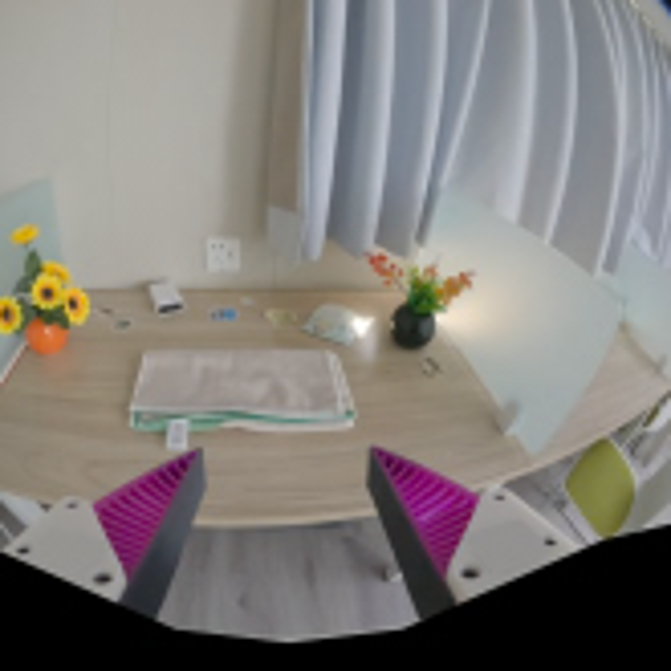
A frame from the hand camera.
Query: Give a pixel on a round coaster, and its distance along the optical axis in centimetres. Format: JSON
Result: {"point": null, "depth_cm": null}
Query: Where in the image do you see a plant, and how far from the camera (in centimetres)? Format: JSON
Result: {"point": [416, 307], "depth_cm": 74.9}
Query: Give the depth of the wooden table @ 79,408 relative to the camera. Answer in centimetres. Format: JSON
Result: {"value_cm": 48.3}
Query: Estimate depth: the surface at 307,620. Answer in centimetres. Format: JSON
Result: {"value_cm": 89.1}
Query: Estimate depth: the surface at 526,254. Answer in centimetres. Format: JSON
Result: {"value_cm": 56.5}
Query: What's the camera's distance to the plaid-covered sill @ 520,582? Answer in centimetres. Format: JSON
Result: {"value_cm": null}
